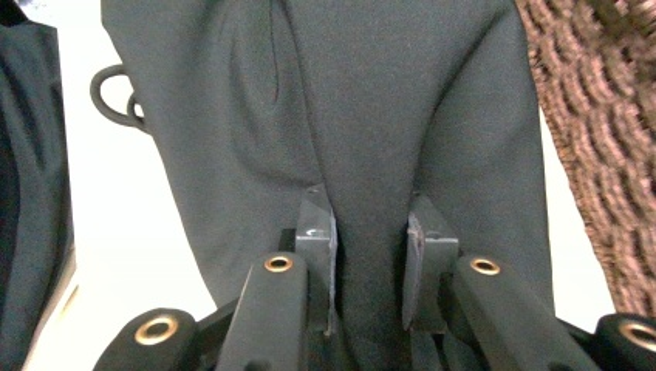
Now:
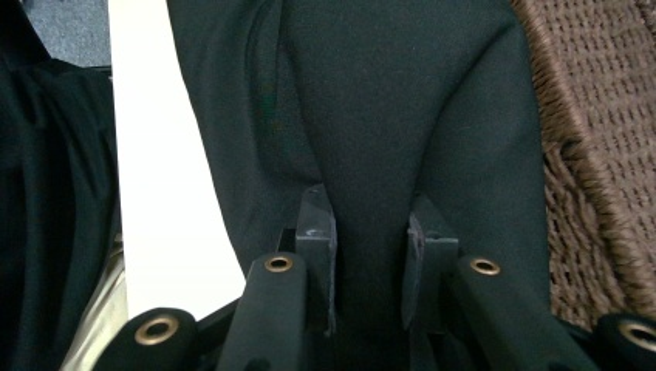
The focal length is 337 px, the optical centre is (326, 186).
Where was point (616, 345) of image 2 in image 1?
on the gripper
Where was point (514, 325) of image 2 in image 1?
on the gripper
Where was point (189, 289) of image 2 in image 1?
[168, 289]
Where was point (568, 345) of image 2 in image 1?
on the gripper
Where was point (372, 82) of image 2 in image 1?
moved
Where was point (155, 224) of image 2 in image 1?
[119, 200]
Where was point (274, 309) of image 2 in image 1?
on the gripper
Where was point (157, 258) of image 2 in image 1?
[122, 247]
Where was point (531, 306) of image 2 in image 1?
on the gripper
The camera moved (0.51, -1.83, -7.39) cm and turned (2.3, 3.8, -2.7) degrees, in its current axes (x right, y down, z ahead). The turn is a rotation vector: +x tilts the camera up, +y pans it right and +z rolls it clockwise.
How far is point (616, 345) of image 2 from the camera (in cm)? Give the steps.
Match in image 1: it moves with the camera, so can't triangulate
Estimated depth ≈ 5.5 cm
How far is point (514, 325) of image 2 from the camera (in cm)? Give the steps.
Match in image 1: it moves with the camera, so can't triangulate
Estimated depth ≈ 5.5 cm
